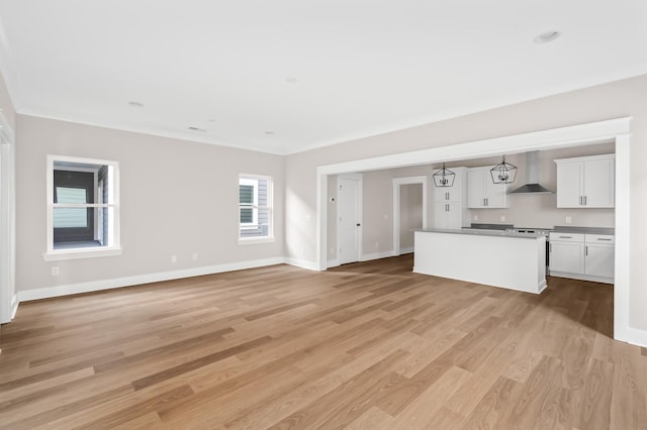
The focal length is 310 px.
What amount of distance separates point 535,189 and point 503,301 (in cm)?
320

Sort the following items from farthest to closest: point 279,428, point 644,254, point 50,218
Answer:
point 50,218, point 644,254, point 279,428

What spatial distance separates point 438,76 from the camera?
10.7 feet

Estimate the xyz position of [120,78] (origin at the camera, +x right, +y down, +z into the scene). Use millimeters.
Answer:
(-2151, -1454, 3332)

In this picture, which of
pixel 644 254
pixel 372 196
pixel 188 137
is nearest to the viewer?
pixel 644 254

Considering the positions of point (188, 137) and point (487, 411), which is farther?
point (188, 137)

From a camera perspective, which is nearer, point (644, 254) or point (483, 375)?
point (483, 375)

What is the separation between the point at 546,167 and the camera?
21.6ft

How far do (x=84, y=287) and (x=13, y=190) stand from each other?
1.66 meters

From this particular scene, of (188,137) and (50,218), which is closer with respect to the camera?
(50,218)

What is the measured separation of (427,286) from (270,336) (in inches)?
121

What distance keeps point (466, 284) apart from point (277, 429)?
14.6ft

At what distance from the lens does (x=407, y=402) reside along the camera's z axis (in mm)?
2145

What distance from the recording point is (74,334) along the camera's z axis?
3.26 metres

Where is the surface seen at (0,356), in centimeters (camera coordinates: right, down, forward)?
(-284, 125, 276)

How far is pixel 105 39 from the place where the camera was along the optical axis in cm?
257

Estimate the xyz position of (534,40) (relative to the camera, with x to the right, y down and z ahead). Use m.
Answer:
(1.73, -1.43, 2.57)

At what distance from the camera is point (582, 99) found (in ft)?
11.0

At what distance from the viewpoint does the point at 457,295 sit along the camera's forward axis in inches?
186

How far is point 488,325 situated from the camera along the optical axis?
139 inches

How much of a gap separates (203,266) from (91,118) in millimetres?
3053

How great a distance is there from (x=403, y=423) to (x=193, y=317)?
2766 mm

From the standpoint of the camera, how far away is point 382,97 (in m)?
3.88
